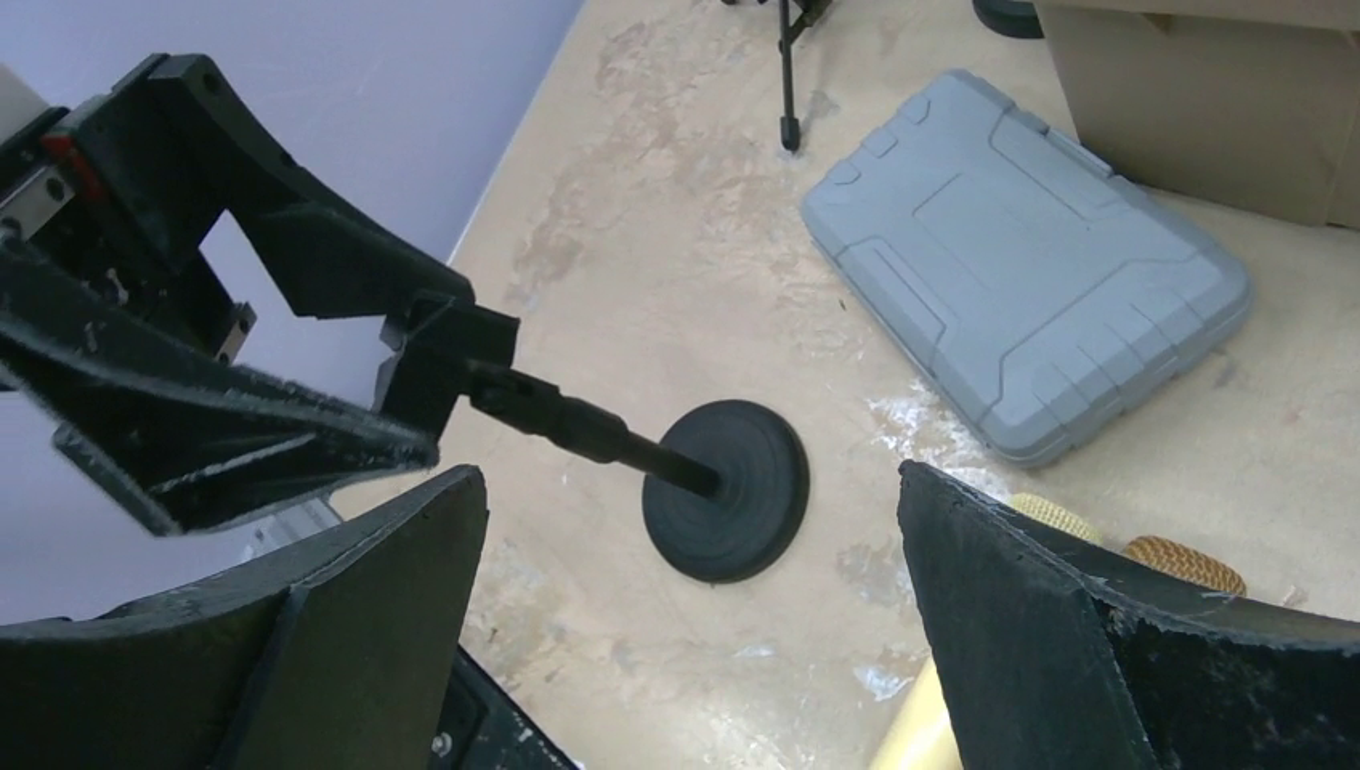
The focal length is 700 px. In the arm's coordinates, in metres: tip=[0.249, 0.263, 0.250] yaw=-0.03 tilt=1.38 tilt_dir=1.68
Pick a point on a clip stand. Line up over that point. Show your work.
Clip stand: pixel (724, 488)
Going straight down, the gripper lands at: (977, 663)
Offset right in the image: about -0.117 m
Offset up in the image: about 0.105 m
Image right, in the arm's axes = (cos(yaw), sin(yaw)) = (cos(-0.03), sin(-0.03)) = (1.000, -0.030)
Image up, in the arm's axes = (-sin(yaw), cos(yaw)) = (0.030, 1.000)
Move = offset right * image right + offset up * image up = -0.117 * (1.000, -0.030) + 0.105 * (0.030, 1.000) = (-0.114, 0.109) m
New position = tip + move = (0.249, 0.263) + (-0.114, 0.109) = (0.135, 0.372) m
Distance to move = sqrt((-0.114)^2 + 0.109^2) = 0.158 m
Lined up before moving (within 0.02 m)? 0.158 >= 0.02, so no
